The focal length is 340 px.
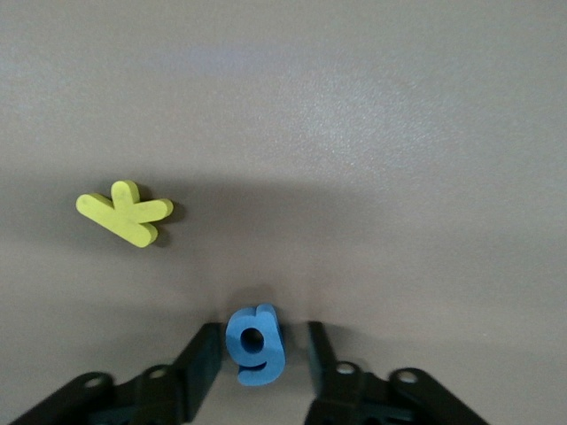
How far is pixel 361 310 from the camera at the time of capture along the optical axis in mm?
151

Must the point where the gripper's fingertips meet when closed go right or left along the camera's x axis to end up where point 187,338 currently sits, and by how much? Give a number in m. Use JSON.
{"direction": "left", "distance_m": 0.033}

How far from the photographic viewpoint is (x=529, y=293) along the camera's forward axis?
0.494 feet

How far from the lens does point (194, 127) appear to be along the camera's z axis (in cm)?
13.9

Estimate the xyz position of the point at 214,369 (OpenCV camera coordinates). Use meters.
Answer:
(-0.032, 0.070, 0.153)

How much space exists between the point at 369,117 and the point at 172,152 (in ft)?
0.27

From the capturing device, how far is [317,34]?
13.4cm

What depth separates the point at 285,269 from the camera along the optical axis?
0.487 feet

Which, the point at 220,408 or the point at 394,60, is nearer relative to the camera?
the point at 394,60

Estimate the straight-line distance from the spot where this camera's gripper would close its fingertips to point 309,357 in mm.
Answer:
26

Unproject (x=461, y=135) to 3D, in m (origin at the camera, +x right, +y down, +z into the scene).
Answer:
(0.072, -0.032, 0.140)

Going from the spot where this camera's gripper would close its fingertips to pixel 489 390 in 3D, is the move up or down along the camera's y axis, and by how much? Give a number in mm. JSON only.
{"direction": "down", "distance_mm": 23}

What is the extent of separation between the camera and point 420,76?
0.448 feet

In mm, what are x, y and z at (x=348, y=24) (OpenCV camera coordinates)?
(25, -74, 133)

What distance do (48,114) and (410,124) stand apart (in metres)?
0.15

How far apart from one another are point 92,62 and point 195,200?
0.222ft

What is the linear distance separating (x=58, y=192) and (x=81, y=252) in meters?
0.03

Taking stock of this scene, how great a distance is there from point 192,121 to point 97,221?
0.185 ft

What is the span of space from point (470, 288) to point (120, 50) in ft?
0.58

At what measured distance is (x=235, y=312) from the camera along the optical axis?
14.9 centimetres

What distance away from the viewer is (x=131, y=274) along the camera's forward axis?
0.488 feet

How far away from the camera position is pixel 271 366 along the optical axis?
143 millimetres

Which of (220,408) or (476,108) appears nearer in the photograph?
(476,108)

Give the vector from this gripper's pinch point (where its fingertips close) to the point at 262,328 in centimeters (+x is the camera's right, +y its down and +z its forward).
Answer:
(0.1, -1.2, -2.2)
